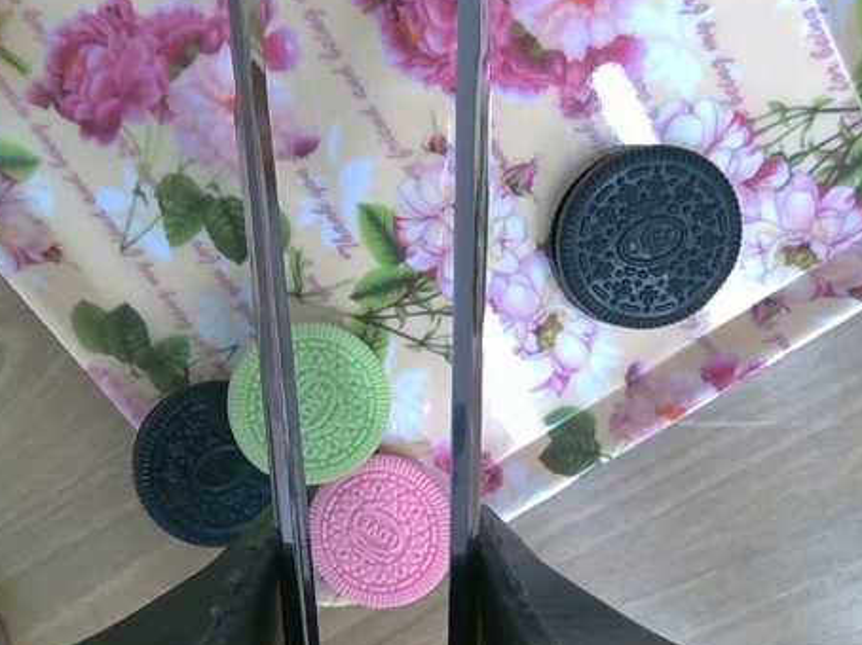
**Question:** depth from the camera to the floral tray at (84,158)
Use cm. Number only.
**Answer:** 19.5

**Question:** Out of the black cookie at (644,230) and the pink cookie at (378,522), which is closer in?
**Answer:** black cookie

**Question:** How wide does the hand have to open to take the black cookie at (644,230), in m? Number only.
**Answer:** 0.048

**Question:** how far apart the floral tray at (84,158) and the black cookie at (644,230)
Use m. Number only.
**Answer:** 0.146

